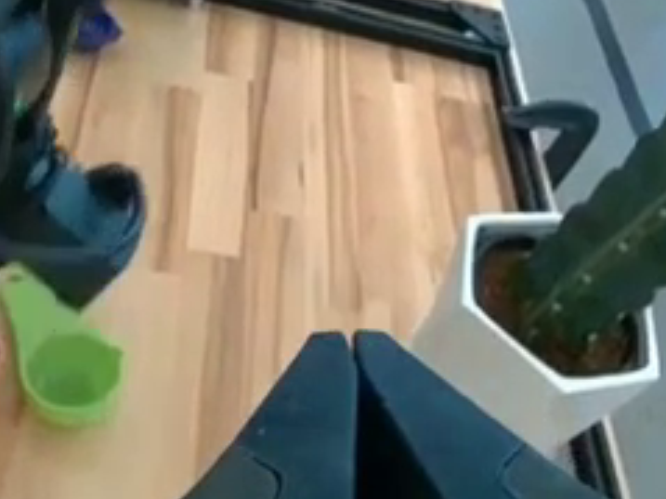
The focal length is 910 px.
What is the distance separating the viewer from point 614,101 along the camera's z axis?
2762mm

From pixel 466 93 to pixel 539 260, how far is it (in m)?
0.394

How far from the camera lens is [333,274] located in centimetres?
70.9

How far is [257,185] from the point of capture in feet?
2.429

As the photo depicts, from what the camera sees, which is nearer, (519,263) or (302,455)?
(302,455)

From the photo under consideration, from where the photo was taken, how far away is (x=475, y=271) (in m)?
0.574

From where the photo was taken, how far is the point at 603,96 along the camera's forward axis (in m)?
2.755

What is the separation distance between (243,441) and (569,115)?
853 mm

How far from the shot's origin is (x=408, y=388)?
8.9 cm

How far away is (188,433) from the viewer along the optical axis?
1.916ft

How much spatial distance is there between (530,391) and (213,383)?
20.9 cm

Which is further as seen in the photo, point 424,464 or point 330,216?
point 330,216

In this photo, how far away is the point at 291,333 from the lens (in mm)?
661

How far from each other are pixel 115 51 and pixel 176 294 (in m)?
0.258

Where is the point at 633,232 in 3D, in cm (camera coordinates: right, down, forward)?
(15.8, -0.9, 49.0)

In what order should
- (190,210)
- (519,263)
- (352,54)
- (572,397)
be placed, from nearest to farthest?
1. (572,397)
2. (519,263)
3. (190,210)
4. (352,54)

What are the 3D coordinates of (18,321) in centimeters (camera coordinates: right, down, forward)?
(-20.0, 4.6, 56.2)

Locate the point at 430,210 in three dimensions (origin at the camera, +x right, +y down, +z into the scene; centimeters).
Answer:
(8.3, -3.4, 79.3)

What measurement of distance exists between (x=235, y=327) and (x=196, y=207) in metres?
0.111

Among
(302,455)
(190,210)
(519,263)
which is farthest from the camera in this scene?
(190,210)

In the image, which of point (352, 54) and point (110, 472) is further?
point (352, 54)

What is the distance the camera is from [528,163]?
2.827 feet

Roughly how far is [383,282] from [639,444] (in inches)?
54.82
